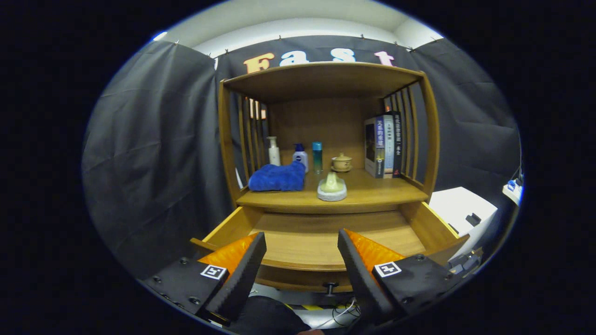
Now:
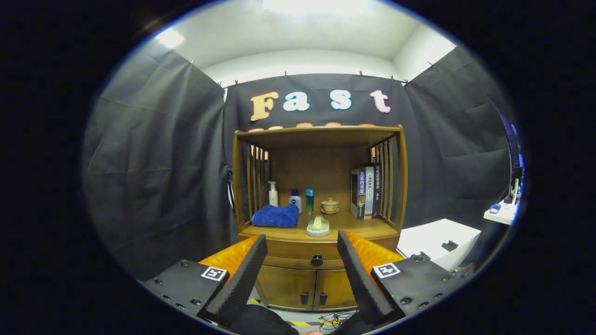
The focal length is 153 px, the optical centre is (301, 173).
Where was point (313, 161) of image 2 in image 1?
[318, 113]
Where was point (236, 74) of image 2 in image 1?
[227, 45]
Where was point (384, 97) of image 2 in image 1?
[390, 58]
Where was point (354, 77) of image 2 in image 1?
[356, 39]
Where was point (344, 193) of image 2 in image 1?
[357, 148]
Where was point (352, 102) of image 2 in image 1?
[356, 59]
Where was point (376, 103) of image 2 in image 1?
[382, 62]
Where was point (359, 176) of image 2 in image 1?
[376, 125]
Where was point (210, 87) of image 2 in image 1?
[199, 59]
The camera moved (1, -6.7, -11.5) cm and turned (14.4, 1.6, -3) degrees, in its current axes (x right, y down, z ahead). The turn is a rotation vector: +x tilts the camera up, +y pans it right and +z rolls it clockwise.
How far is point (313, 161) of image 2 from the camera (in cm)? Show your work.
Same point in image 1: (318, 113)
Lens distortion: too large to triangulate
Depth: about 82.7 cm
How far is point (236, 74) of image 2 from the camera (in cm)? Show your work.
Same point in image 1: (227, 45)
Lens distortion: too large to triangulate
Depth: about 157.7 cm
